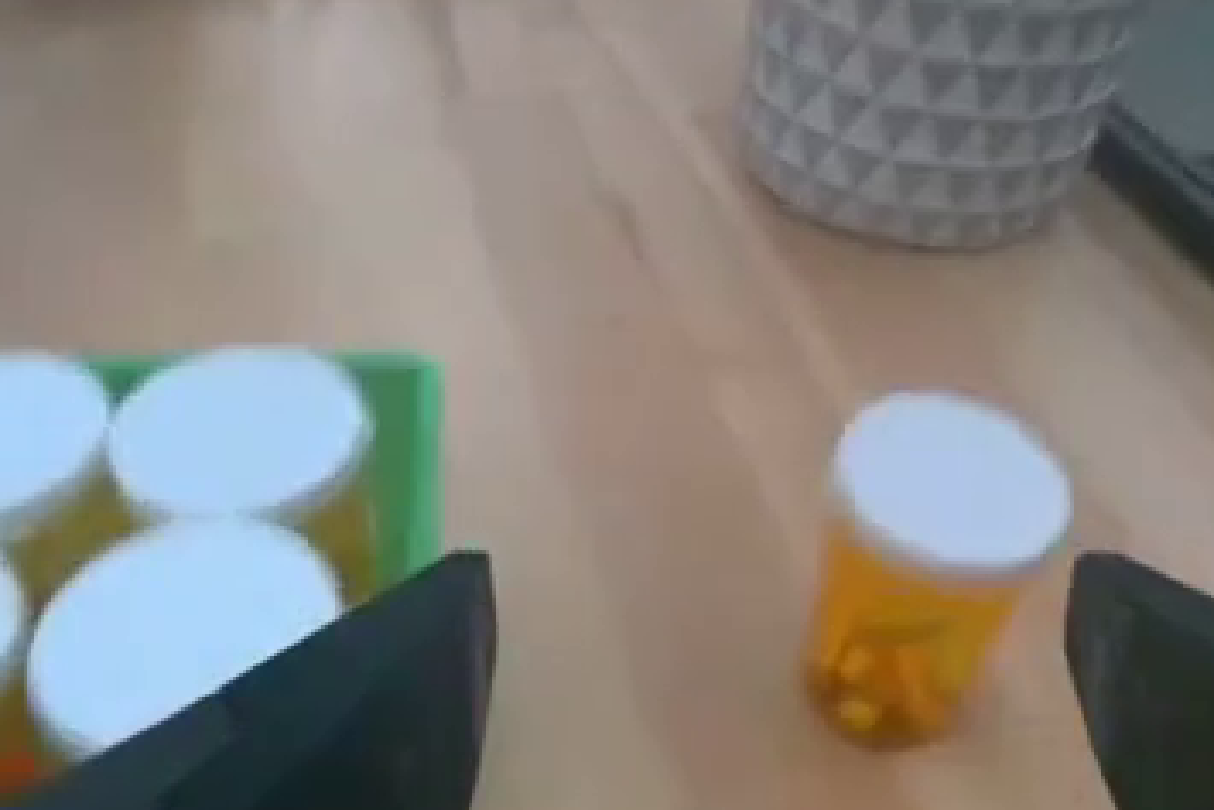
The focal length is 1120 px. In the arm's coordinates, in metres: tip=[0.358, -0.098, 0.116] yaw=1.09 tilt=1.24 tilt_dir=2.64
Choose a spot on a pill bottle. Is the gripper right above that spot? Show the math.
Pill bottle: pixel (945, 476)
Going straight down, the gripper lands: below the picture
Gap right in the picture ≈ 0.042 m
Gap up in the picture ≈ 0.085 m
Picture right, in the arm's axes = (cos(yaw), sin(yaw)) = (cos(1.09), sin(1.09)) = (0.462, 0.887)
Picture up, in the arm's axes = (-sin(yaw), cos(yaw)) = (-0.887, 0.462)
Move = gap right × picture right + gap up × picture up = 0.042 × (0.462, 0.887) + 0.085 × (-0.887, 0.462) = (-0.056, 0.077) m
Target = tip + move = (0.358, -0.098) + (-0.056, 0.077) = (0.302, -0.021) m
Length of the move = √((-0.056)² + 0.077²) = 0.095 m
Lined up (within 0.02 m)? 0.095 ≥ 0.02, so no
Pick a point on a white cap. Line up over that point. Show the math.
White cap: pixel (206, 592)
Going straight down, the gripper lands: below the picture
Gap right in the picture ≈ -0.082 m
Gap up in the picture ≈ 0.045 m
Picture right, in the arm's axes = (cos(yaw), sin(yaw)) = (cos(1.09), sin(1.09)) = (0.462, 0.887)
Picture up, in the arm's axes = (-sin(yaw), cos(yaw)) = (-0.887, 0.462)
Move = gap right × picture right + gap up × picture up = -0.082 × (0.462, 0.887) + 0.045 × (-0.887, 0.462) = (-0.078, -0.052) m
Target = tip + move = (0.358, -0.098) + (-0.078, -0.052) = (0.280, -0.150) m
Length of the move = √((-0.078)² + (-0.052)²) = 0.094 m
Lined up already (within 0.02 m)? 0.094 ≥ 0.02, so no
